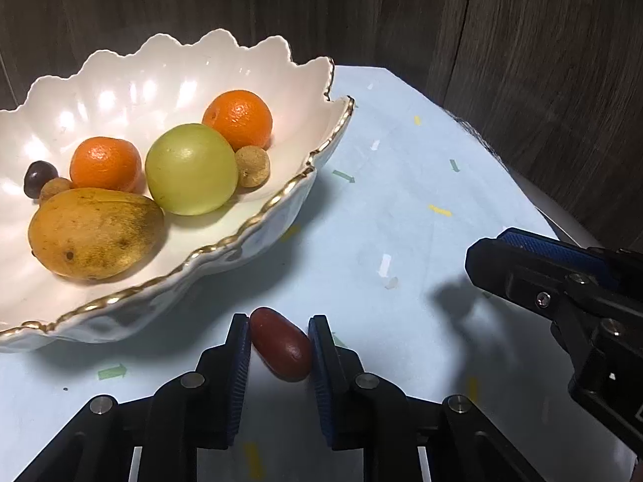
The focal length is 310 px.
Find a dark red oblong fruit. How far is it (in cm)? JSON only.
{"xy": [283, 346], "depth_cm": 11.1}
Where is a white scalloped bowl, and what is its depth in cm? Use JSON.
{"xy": [73, 106], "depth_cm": 21.0}
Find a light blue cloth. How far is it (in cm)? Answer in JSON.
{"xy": [372, 254], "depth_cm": 15.3}
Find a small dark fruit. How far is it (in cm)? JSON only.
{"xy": [40, 171], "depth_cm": 16.2}
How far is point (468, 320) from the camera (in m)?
0.127
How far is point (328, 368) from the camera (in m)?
0.086
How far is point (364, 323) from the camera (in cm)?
13.0
